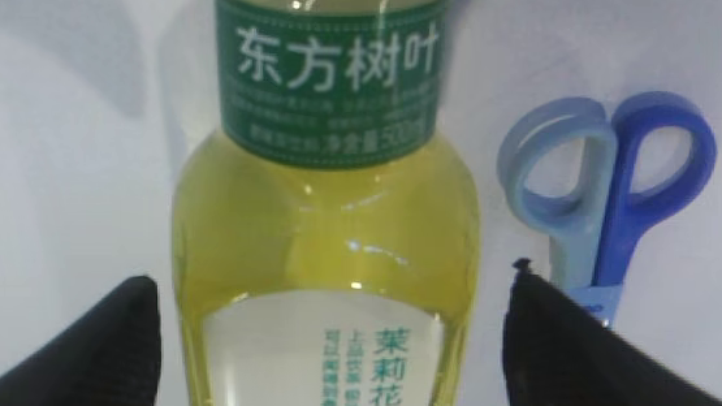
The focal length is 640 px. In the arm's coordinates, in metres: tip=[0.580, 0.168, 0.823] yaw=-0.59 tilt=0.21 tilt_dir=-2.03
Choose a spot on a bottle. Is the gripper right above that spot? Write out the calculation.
Bottle: pixel (327, 212)
Spot straight below the gripper: (333, 321)
Gap right in the picture ~ -0.001 m
Gap up in the picture ~ 0.026 m
Picture right, in the arm's axes = (cos(yaw), sin(yaw)) = (cos(-0.59), sin(-0.59)) = (0.831, -0.556)
Picture up, in the arm's axes = (-sin(yaw), cos(yaw)) = (0.556, 0.831)
Move = gap right * picture right + gap up * picture up = -0.001 * (0.831, -0.556) + 0.026 * (0.556, 0.831) = (0.014, 0.022) m
Target = tip + move = (0.580, 0.168) + (0.014, 0.022) = (0.594, 0.190) m
Length of the move = sqrt(0.014**2 + 0.022**2) = 0.026 m
Lined up (within 0.02 m)? 0.026 >= 0.02, so no
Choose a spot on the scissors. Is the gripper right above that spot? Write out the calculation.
Scissors: pixel (596, 225)
Spot straight below the gripper: (333, 321)
Gap right in the picture ~ 0.072 m
Gap up in the picture ~ -0.017 m (measured in the arm's xy plane; from this camera angle, the point appears above the landing spot)
Picture right, in the arm's axes = (cos(yaw), sin(yaw)) = (cos(-0.59), sin(-0.59)) = (0.831, -0.556)
Picture up, in the arm's axes = (-sin(yaw), cos(yaw)) = (0.556, 0.831)
Move = gap right * picture right + gap up * picture up = 0.072 * (0.831, -0.556) + (-0.017) * (0.556, 0.831) = (0.050, -0.054) m
Target = tip + move = (0.580, 0.168) + (0.050, -0.054) = (0.630, 0.114) m
Length of the move = sqrt(0.050**2 + (-0.054)**2) = 0.074 m
Lined up (within 0.02 m)? 0.074 >= 0.02, so no
